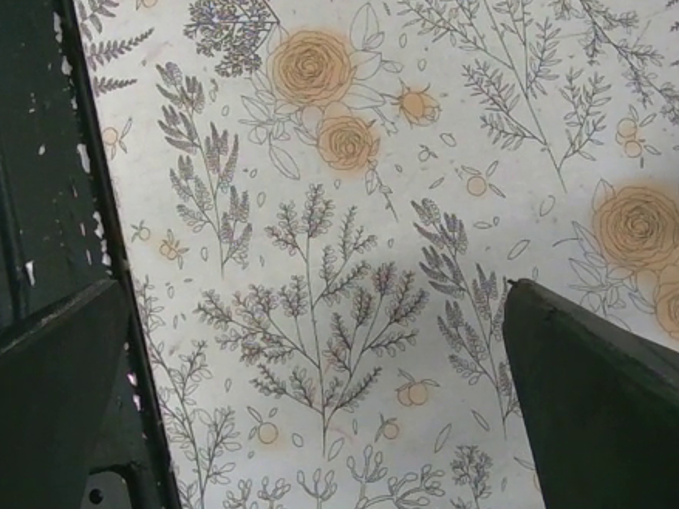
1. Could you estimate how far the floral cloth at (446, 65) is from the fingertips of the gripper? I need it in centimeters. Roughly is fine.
21
